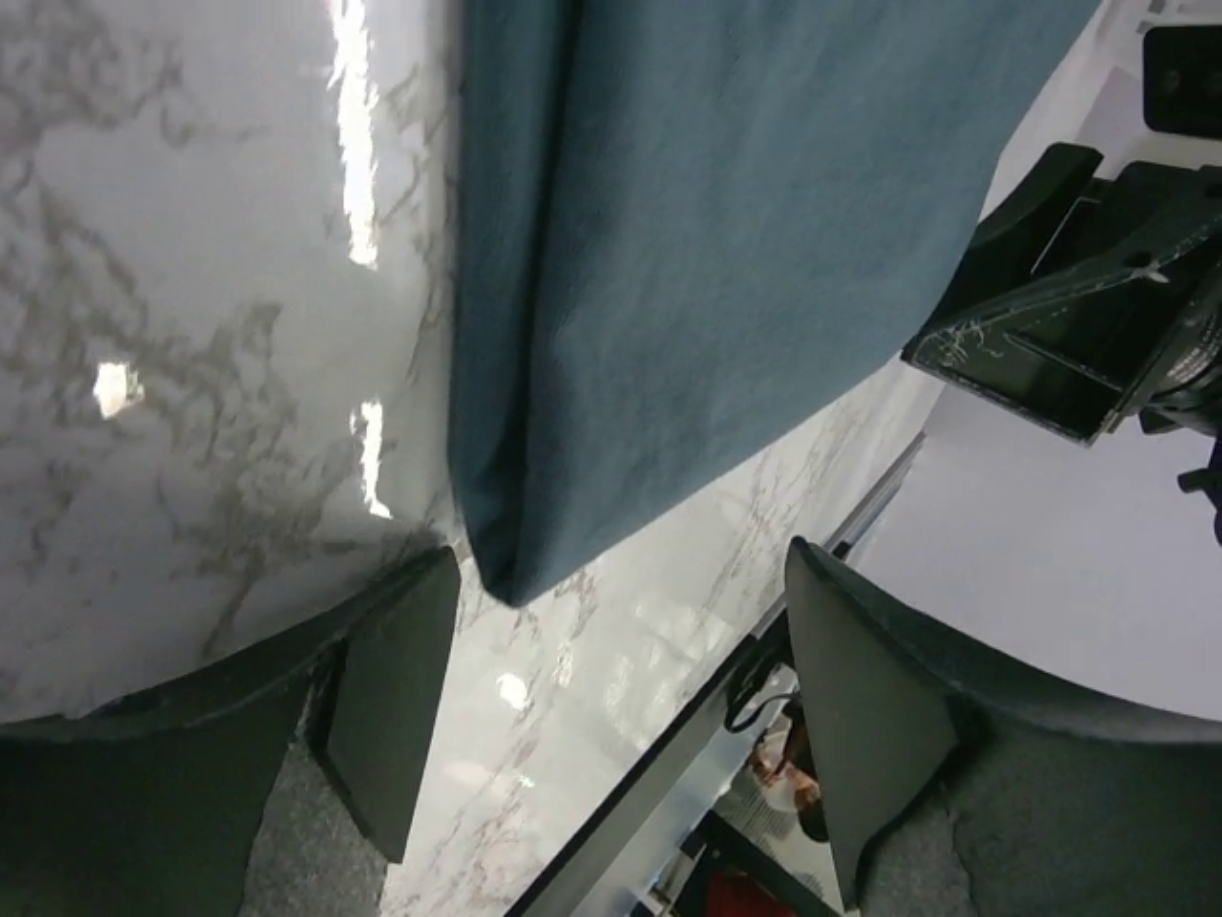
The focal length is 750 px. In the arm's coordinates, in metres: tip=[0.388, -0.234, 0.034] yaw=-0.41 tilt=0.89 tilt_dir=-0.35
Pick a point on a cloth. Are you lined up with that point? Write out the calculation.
Cloth: pixel (722, 195)
Spot straight below the gripper: (600, 546)
Error right in the picture ≈ 0.037 m
Error up in the picture ≈ 0.060 m
Picture right, in the arm's axes = (cos(yaw), sin(yaw)) = (cos(-0.41), sin(-0.41)) = (0.917, -0.399)
Picture up, in the arm's axes = (-sin(yaw), cos(yaw)) = (0.399, 0.917)
Move = error right · picture right + error up · picture up = 0.037 · (0.917, -0.399) + 0.060 · (0.399, 0.917) = (0.058, 0.040) m
Goal = tip + move = (0.388, -0.234) + (0.058, 0.040) = (0.446, -0.194) m
Length of the move = √(0.058² + 0.040²) = 0.070 m
Lined up (within 0.02 m)? 0.070 ≥ 0.02, so no
